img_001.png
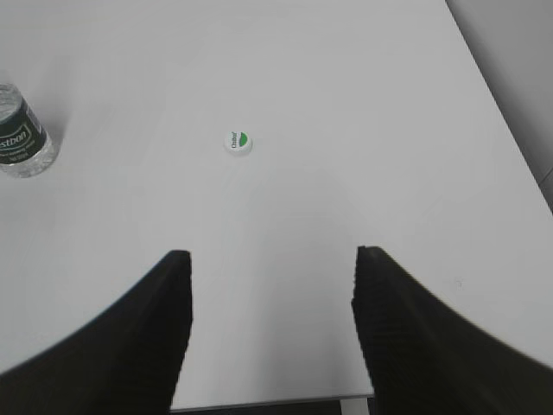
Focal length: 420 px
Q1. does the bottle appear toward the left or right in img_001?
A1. Left.

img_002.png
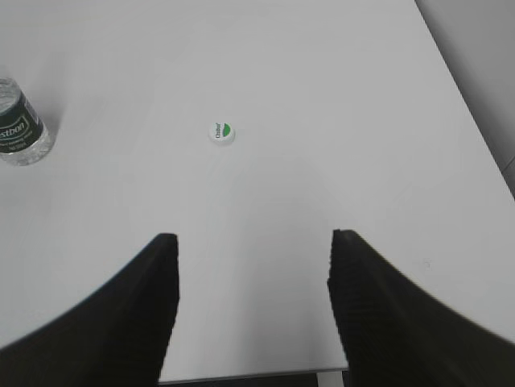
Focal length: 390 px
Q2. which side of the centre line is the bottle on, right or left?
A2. Left.

